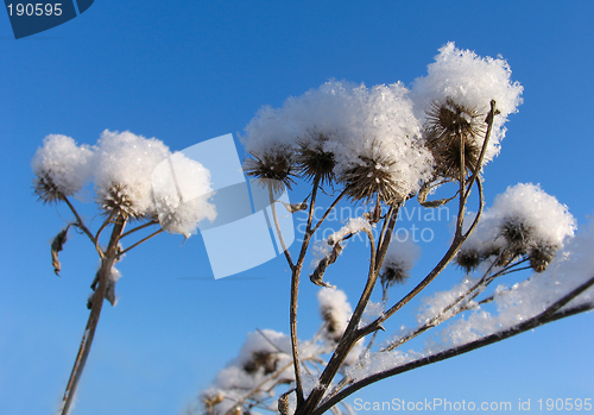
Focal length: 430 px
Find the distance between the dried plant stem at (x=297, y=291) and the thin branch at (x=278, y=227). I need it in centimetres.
about 3.0 centimetres

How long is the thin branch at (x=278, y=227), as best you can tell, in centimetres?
about 3.5 centimetres

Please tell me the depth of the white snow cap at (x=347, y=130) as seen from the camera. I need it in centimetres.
about 17.2 centimetres

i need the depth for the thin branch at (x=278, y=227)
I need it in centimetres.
about 18.0 centimetres

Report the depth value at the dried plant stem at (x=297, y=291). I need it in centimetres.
about 16.4 centimetres

